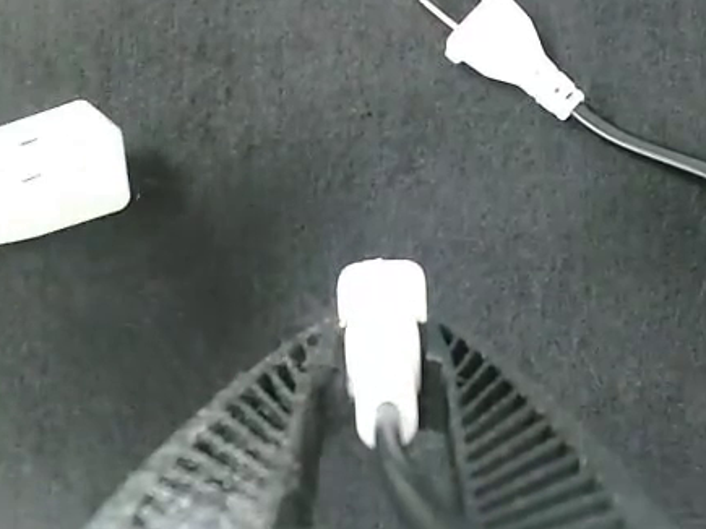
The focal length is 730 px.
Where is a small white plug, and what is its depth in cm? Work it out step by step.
Pixel: (497, 43)
Edge pixels: (471, 68), (533, 26)
Span in the image = √((533 - 471)² + (68 - 26)²) = 75 px
Real span ≈ 2.1 cm
Depth = focal length · real span / span in the image = 730 · 2.1 / 75 = 20.4 cm
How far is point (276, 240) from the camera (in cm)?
21.8
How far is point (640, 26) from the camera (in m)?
0.20
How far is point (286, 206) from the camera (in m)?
0.22
